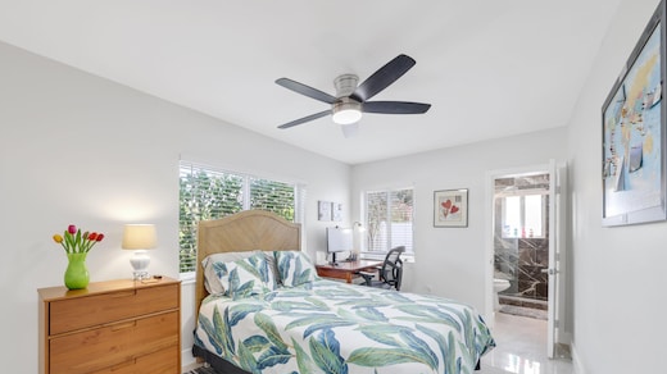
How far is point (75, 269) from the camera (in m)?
2.033
